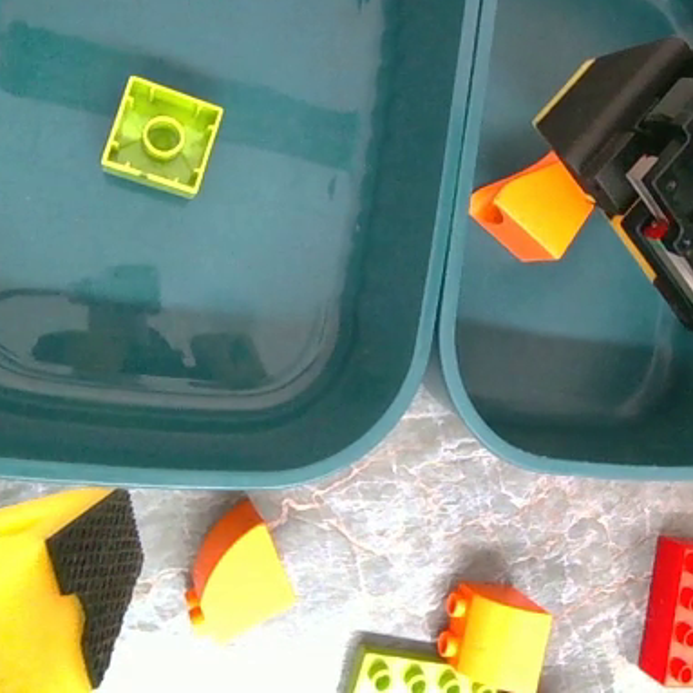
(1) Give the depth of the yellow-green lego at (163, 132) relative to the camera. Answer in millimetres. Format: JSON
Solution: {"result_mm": 249}
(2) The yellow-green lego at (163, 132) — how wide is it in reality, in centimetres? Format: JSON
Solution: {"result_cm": 3.2}
